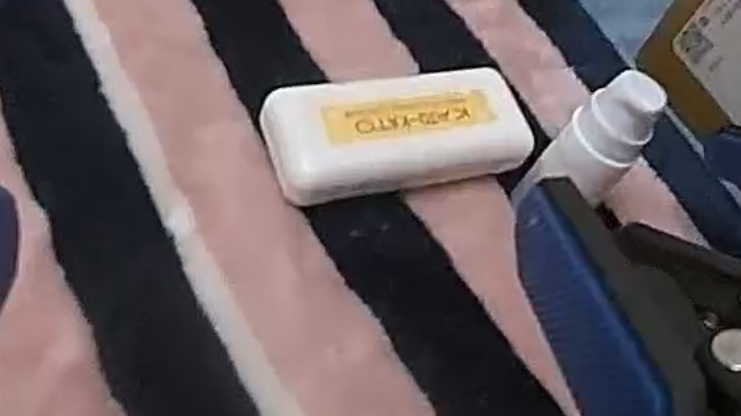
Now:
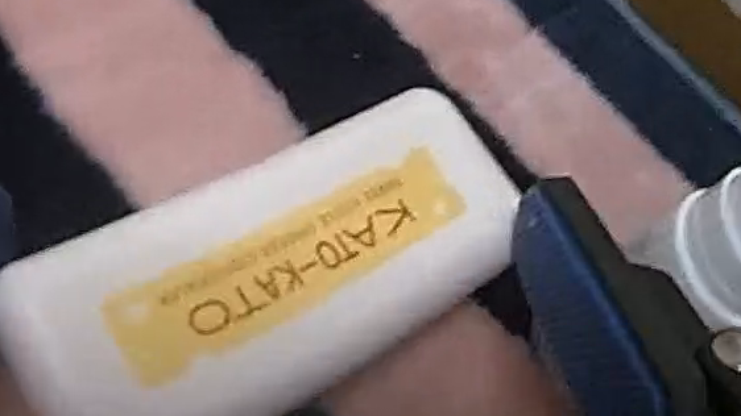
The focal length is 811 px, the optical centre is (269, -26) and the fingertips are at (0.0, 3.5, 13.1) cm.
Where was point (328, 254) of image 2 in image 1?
[424, 118]
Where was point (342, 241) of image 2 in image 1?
[432, 115]
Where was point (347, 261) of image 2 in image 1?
[433, 123]
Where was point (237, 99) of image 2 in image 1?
[395, 57]
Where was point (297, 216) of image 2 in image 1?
[412, 99]
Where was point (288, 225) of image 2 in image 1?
[407, 101]
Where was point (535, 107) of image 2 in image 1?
[559, 107]
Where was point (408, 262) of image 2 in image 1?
[463, 132]
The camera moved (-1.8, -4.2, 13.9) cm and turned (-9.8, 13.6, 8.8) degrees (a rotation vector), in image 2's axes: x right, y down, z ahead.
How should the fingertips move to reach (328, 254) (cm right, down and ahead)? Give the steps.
Match in image 1: (424, 118)
Lens distortion: small
Without the rotation = (424, 118) rotated by (9.8, -13.6, -8.8) degrees = (238, -34)
Parallax in y = -34 - 254 = -288 px
Pixels from centre = -34 - (-26) = -8 px
Depth = (focal length · move down - pixels from centre · move ahead) / parallax = (811 · (-4.2) - (-8) · 13.9) / (-288) = (-3406.2 - (-111.2)) / (-288) = -3295 / (-288) = 11.4 cm
Right of the camera ≈ 0.9 cm
Down from the camera ≈ 4.2 cm
Offset = (right, down, depth) - fingertips = (0.9, 4.2, 11.4) - (0.0, 3.5, 13.1) = (0.9, 0.7, -1.7) cm
Is that point where the fingertips would close? yes
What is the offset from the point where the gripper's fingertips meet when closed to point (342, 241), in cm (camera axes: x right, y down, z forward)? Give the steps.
Match in image 1: (432, 115)
Lens distortion: small
Without the rotation = (432, 115) rotated by (9.8, -13.6, -8.8) degrees = (245, -38)
Parallax in y = -38 - 241 = -279 px
Pixels from centre = -38 - (-26) = -12 px
Depth = (focal length · move down - pixels from centre · move ahead) / parallax = (811 · (-4.2) - (-12) · 13.9) / (-279) = (-3406.2 - (-166.8)) / (-279) = -3239.4 / (-279) = 11.6 cm
Right of the camera ≈ 1.1 cm
Down from the camera ≈ 4.0 cm
Offset = (right, down, depth) - fingertips = (1.1, 4.0, 11.6) - (0.0, 3.5, 13.1) = (1.1, 0.5, -1.5) cm
Is that point where the fingertips would close? yes
